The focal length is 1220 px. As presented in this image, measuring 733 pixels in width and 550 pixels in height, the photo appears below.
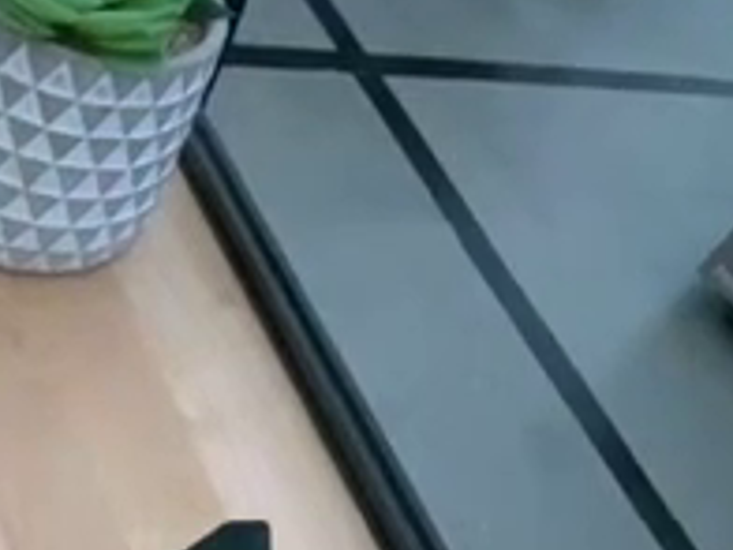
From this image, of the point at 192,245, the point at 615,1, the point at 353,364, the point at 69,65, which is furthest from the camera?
the point at 615,1

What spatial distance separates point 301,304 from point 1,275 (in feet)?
0.463

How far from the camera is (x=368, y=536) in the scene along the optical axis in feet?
1.757

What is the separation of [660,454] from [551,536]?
33.1cm

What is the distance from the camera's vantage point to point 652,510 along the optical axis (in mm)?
1903

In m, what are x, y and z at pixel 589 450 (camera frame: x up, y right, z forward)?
(-0.288, 0.364, 1.948)

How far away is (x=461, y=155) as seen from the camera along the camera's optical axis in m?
2.421

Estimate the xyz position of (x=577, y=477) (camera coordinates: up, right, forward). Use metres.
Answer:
(-0.322, 0.336, 1.892)

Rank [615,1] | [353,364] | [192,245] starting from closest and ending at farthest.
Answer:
1. [192,245]
2. [353,364]
3. [615,1]

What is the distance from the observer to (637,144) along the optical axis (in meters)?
2.745

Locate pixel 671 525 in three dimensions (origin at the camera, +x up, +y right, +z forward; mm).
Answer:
(-402, 489, 1895)

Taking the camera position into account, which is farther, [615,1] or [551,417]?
[615,1]

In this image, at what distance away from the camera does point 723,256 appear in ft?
7.582

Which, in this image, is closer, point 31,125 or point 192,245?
point 31,125

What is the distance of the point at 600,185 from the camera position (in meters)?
2.555

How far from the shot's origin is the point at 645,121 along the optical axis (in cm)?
283.6

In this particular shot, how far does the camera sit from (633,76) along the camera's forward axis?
2.983 meters

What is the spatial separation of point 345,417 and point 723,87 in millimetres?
2806

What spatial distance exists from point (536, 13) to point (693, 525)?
151.6 cm

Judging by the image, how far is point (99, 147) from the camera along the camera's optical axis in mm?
519

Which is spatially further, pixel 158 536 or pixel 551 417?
pixel 551 417

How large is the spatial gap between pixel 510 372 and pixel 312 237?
400 millimetres

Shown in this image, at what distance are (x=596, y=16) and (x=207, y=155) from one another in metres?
2.644
